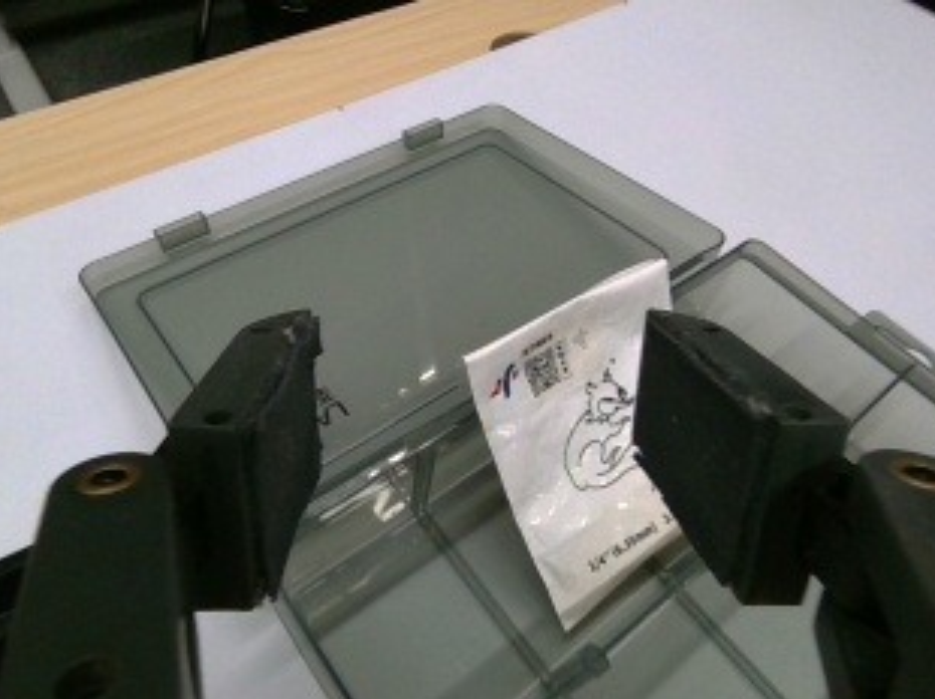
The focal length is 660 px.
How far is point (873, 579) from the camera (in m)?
0.067
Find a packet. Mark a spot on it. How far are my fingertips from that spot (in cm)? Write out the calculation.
Where the fingertips would meet: pixel (495, 373), depth ≈ 11.2 cm
Packet: pixel (568, 432), depth ≈ 18.7 cm
Forward = object depth - fingertip depth = 18.7 - 11.2 = 7.5 cm
Right of the fingertips ≈ 2.7 cm
Down from the fingertips ≈ 1.8 cm
Distance = √(forward² + right² + down²) = √(7.5² + 2.7² + 1.8²) = 8.2 cm
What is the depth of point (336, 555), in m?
0.190
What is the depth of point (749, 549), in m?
0.083
